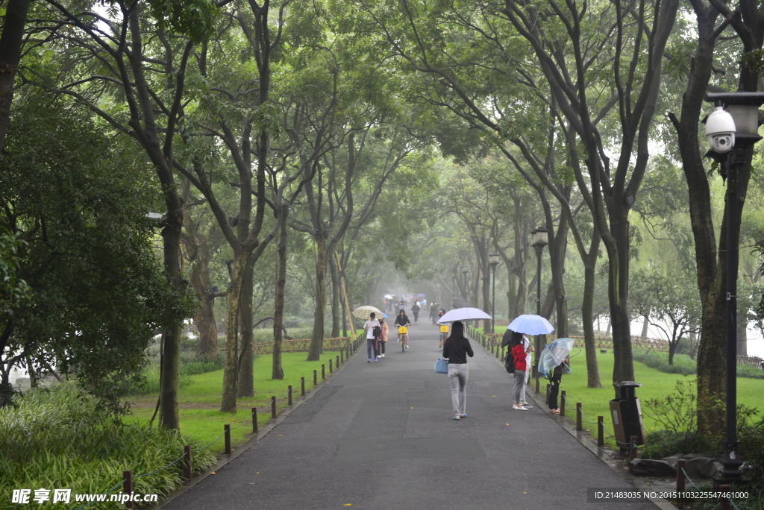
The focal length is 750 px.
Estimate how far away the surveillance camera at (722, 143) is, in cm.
751.6
